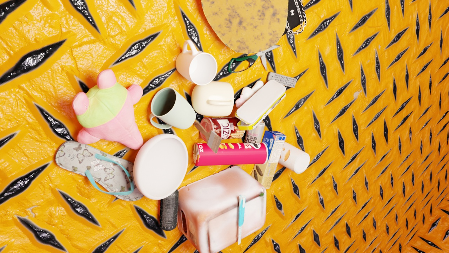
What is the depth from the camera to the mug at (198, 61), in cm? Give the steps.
Opposite edges: (179, 53), (214, 77)
Physical span across the view ≈ 10.8 cm
Apparent span = sqrt((214 - 179)^2 + (77 - 53)^2) = 42 px
Focal length ≈ 320 px
Distance = focal length * physical span / apparent span = 320 * 10.8 / 42 = 82.3 cm
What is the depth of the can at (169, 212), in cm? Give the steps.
Opposite edges: (172, 193), (170, 230)
Physical span across the view ≈ 11.1 cm
Apparent span = sqrt((172 - 170)^2 + (230 - 193)^2) = 37 px
Distance = focal length * physical span / apparent span = 320 * 11.1 / 37 = 96.0 cm
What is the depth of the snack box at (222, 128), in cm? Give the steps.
Opposite edges: (206, 131), (244, 130)
Physical span across the view ≈ 11.4 cm
Apparent span = sqrt((244 - 206)^2 + (131 - 130)^2) = 38 px
Distance = focal length * physical span / apparent span = 320 * 11.4 / 38 = 96.0 cm
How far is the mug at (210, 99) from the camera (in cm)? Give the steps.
Opposite edges: (191, 98), (234, 98)
Physical span across the view ≈ 11.7 cm
Apparent span = 234 - 191 = 43 px
Distance = focal length * physical span / apparent span = 320 * 11.7 / 43 = 87.1 cm
